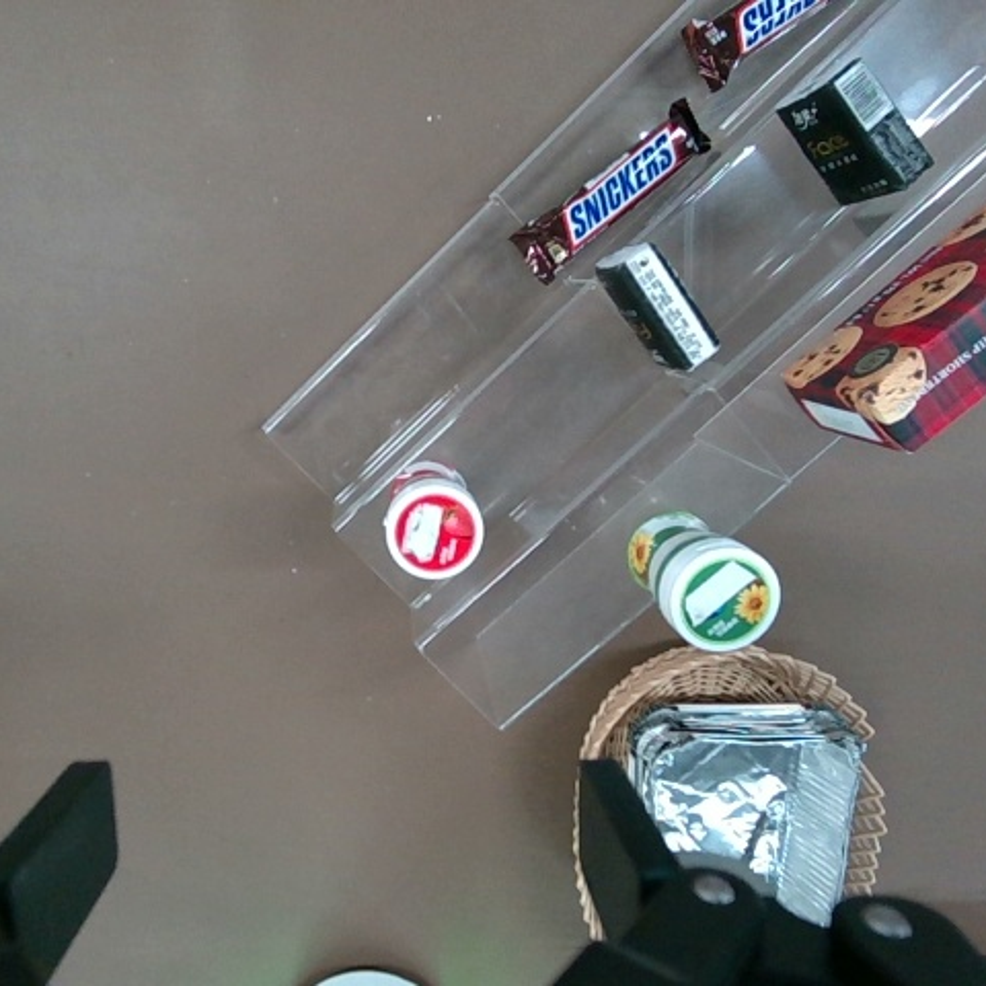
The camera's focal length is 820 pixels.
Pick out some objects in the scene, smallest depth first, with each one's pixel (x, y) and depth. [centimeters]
1. chocolate bar: [648, 292]; 40.7 cm
2. white red cup: [434, 528]; 41.3 cm
3. chocolate bar: [549, 241]; 48.6 cm
4. silver foil package: [767, 793]; 59.1 cm
5. wicker basket: [683, 674]; 62.9 cm

